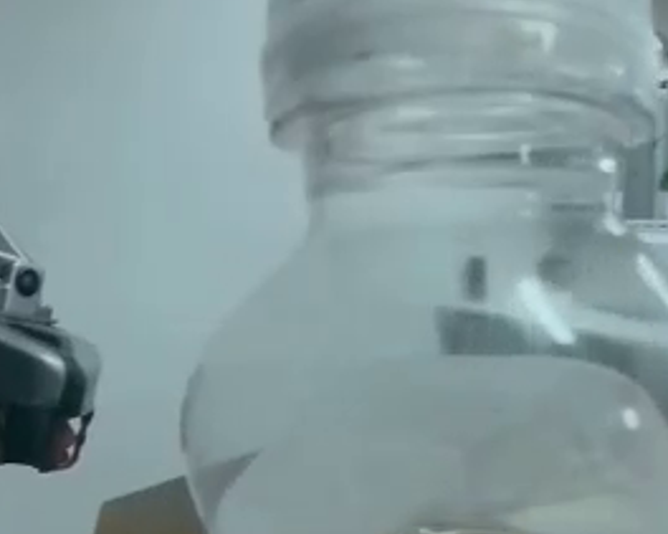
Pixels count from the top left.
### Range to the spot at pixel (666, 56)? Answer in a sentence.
The camera sees the spot at pixel (666, 56) at a depth of 160.6 centimeters.

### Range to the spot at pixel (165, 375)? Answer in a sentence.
The camera sees the spot at pixel (165, 375) at a depth of 115.4 centimeters.

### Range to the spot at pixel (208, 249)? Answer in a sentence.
The camera sees the spot at pixel (208, 249) at a depth of 120.4 centimeters.

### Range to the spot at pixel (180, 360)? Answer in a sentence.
The camera sees the spot at pixel (180, 360) at a depth of 117.0 centimeters.

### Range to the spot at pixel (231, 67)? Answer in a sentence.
The camera sees the spot at pixel (231, 67) at a depth of 121.6 centimeters.

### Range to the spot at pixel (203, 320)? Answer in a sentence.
The camera sees the spot at pixel (203, 320) at a depth of 119.5 centimeters.

